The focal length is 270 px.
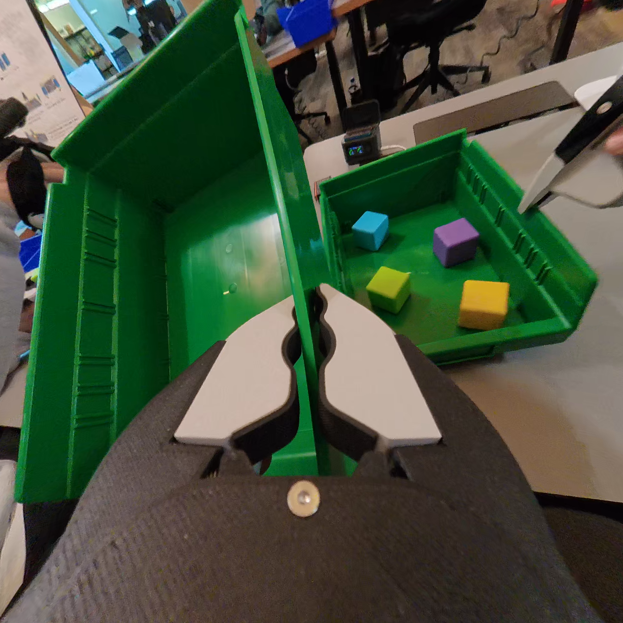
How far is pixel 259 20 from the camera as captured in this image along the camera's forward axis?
1.61 meters

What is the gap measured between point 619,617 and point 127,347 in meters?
0.40

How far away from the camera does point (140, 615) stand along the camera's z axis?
0.04 meters

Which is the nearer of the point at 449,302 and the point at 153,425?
the point at 153,425

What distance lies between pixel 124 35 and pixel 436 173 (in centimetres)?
696.9

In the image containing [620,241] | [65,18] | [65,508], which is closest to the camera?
[620,241]

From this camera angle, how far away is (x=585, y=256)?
0.33m

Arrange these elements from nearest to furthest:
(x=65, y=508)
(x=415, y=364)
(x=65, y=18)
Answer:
(x=415, y=364) < (x=65, y=508) < (x=65, y=18)

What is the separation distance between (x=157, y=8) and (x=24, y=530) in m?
2.03

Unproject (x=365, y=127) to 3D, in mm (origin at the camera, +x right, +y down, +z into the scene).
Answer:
(114, -389, 579)

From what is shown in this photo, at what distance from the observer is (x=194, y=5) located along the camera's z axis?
139.7 cm

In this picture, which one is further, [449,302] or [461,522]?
[449,302]

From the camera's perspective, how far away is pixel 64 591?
0.131 feet

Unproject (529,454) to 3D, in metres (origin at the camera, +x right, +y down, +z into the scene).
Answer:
(0.198, 0.131, 0.245)

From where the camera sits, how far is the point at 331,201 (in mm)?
441

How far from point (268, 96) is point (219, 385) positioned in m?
0.17

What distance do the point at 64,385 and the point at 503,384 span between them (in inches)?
15.38

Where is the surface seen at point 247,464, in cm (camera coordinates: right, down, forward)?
(-1.4, 3.3, 5.8)

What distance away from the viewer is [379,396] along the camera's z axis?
74mm

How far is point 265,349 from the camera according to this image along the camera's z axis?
9.0cm

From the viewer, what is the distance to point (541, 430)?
25.1 centimetres

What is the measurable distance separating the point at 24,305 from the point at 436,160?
3.149 ft

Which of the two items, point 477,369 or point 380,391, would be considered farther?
point 477,369
